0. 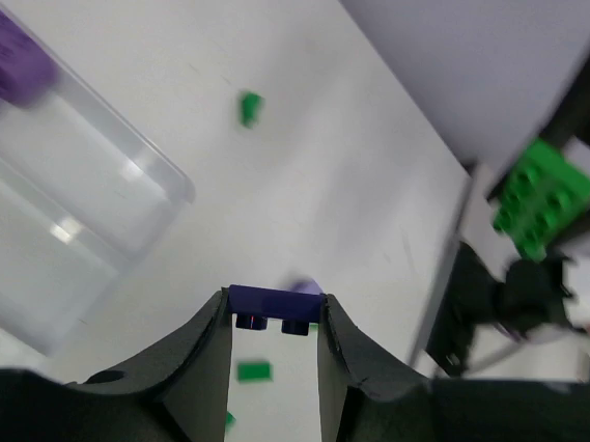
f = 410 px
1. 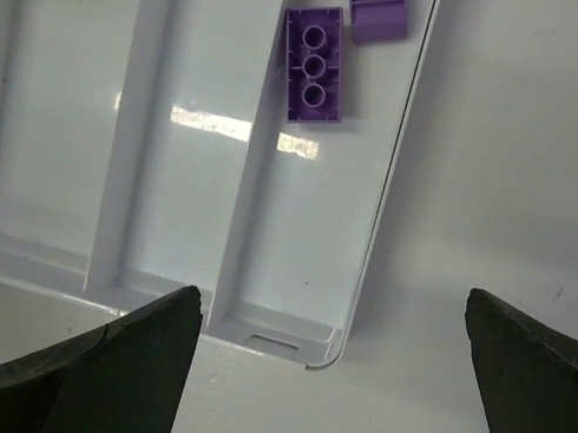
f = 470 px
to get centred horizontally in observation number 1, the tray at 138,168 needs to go right.
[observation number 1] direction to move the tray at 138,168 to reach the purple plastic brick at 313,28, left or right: right
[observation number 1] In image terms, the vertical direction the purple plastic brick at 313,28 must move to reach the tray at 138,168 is down.
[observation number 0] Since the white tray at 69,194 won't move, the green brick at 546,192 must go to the left in the image to meet it.
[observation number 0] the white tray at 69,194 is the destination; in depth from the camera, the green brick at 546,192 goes farther
